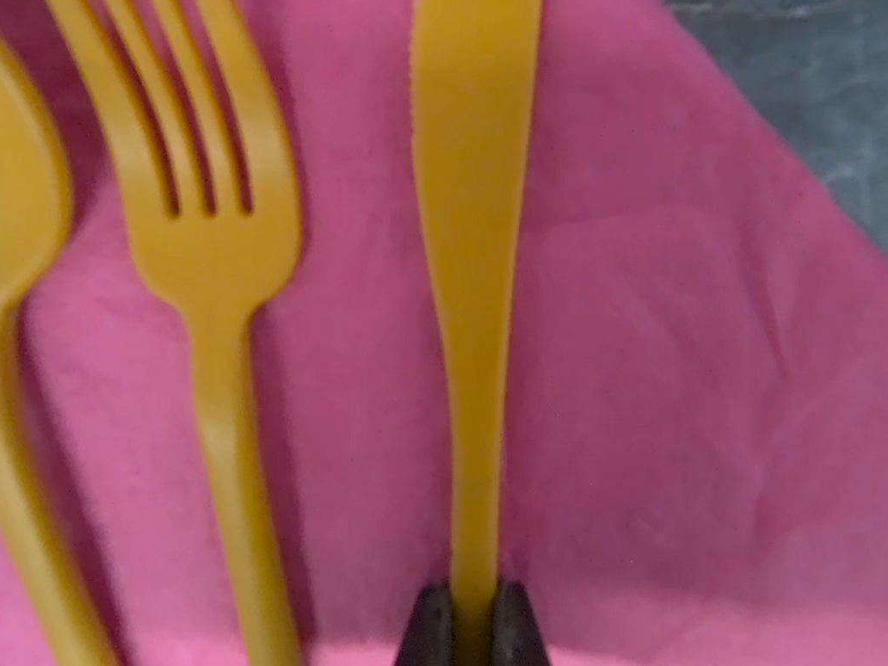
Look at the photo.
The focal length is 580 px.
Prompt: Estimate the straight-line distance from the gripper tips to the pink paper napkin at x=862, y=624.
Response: 6.5 centimetres away.

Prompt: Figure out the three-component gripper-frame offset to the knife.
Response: The knife is 0.2 centimetres right, 8.5 centimetres up and 1.1 centimetres forward.

